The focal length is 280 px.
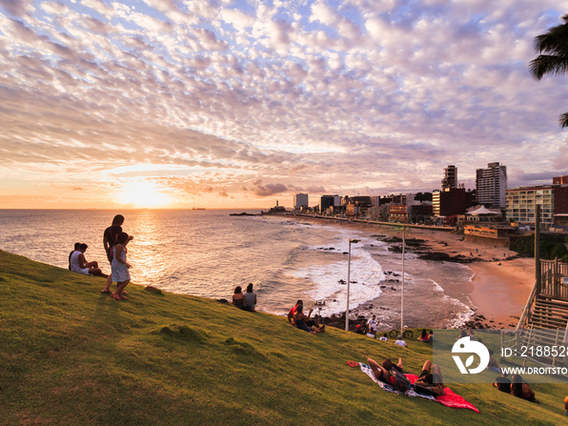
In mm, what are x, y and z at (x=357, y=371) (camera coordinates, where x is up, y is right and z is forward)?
(-4706, 2185, 8276)

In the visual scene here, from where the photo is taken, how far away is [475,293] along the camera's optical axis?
32.4 meters

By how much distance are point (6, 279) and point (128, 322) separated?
354cm

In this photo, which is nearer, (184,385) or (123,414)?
(123,414)

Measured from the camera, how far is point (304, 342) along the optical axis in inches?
385

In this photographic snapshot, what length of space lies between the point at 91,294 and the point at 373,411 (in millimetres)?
8077

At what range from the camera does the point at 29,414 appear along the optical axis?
3756 mm

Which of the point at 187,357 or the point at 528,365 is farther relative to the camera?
the point at 528,365

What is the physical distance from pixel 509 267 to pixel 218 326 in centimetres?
5450

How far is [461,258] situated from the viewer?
55024 mm

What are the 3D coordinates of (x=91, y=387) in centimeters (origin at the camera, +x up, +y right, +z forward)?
(-279, -308, 442)

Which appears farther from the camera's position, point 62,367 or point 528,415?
point 528,415

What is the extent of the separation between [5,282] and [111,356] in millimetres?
4385

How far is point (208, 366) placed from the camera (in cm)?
582

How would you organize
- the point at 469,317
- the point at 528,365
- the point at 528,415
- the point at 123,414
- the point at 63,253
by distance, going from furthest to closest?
the point at 63,253 → the point at 469,317 → the point at 528,365 → the point at 528,415 → the point at 123,414

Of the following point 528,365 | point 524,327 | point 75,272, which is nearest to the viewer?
point 75,272

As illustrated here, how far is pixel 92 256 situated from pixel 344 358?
181 ft

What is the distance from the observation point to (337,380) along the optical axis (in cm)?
712

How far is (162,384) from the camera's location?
16.0 ft

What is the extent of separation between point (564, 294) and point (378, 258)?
136ft

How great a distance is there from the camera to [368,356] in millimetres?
9901

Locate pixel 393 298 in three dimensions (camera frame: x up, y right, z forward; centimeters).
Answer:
(-931, 1173, 3020)

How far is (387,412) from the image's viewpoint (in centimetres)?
611
